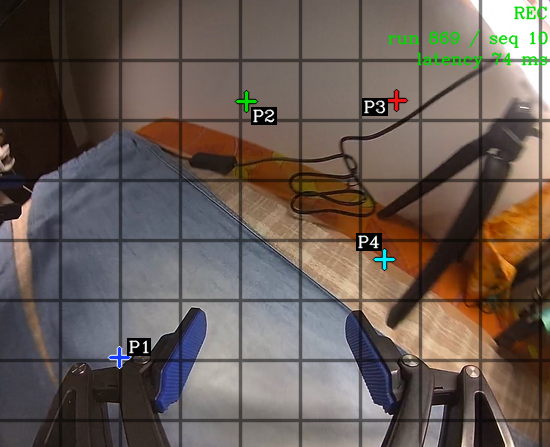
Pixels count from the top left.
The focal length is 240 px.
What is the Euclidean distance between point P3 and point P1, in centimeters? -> 31.6 centimetres
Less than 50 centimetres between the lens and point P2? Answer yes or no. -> yes
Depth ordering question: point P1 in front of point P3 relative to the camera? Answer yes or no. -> yes
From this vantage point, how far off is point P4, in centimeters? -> 21.5 centimetres
